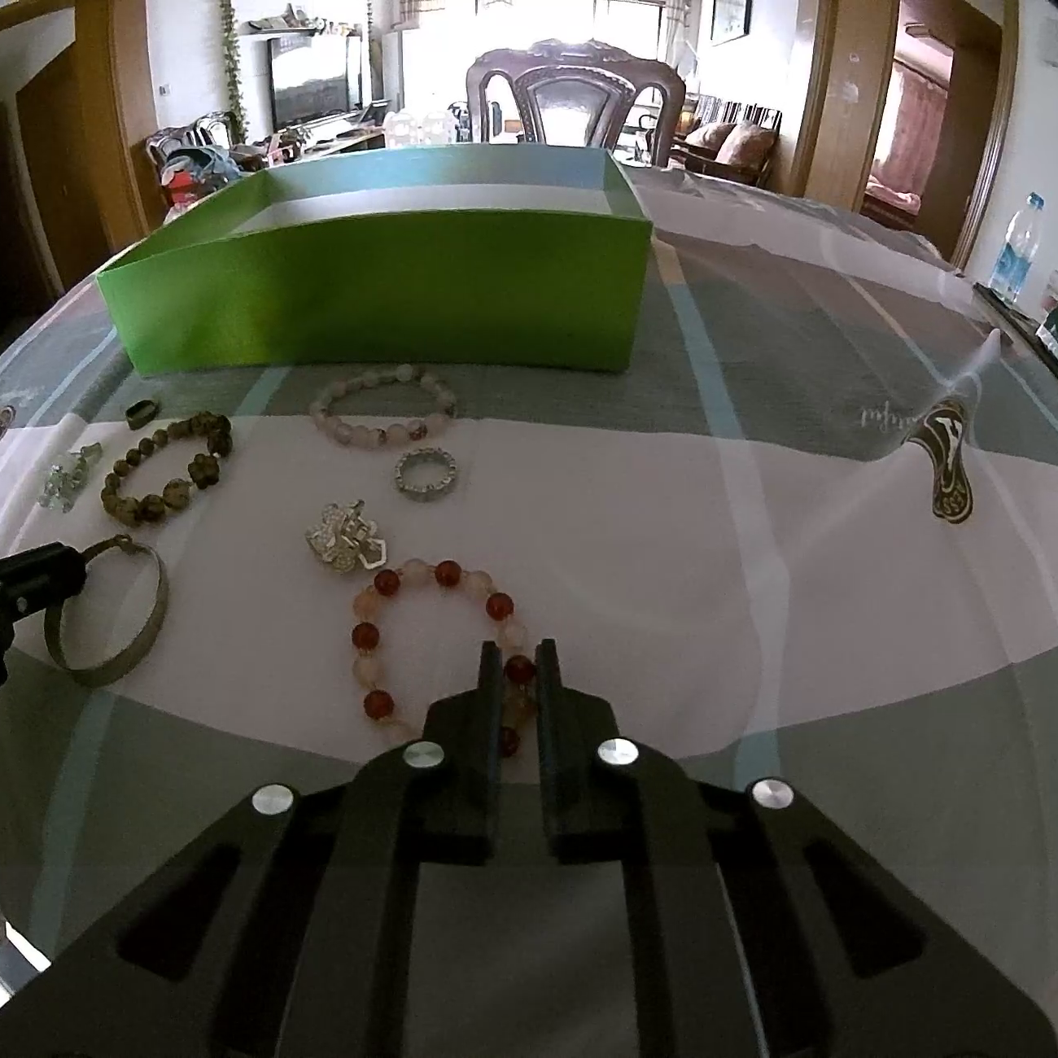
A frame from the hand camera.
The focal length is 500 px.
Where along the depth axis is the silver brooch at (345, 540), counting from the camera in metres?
0.149 m

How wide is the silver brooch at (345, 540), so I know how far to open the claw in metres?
0.022 m

